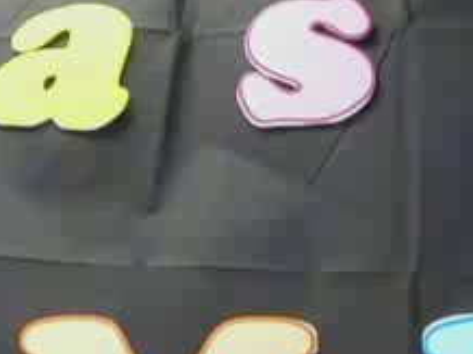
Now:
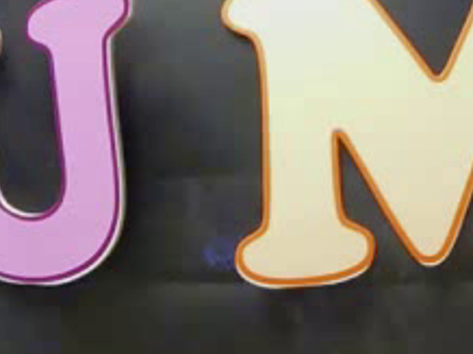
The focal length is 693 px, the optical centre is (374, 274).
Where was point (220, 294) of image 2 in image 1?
out of view
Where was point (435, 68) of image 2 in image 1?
out of view
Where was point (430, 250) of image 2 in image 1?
out of view
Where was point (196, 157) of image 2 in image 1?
out of view
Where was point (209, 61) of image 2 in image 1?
out of view
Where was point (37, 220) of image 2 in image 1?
out of view
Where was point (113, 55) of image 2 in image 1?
out of view
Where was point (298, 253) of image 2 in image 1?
out of view
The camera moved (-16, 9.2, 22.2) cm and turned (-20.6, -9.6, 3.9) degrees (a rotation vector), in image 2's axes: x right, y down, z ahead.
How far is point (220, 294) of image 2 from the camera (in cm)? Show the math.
In image 1: out of view, so can't triangulate
Depth ≈ 61.0 cm
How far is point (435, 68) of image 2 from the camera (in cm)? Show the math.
In image 1: out of view, so can't triangulate
Depth ≈ 57.4 cm
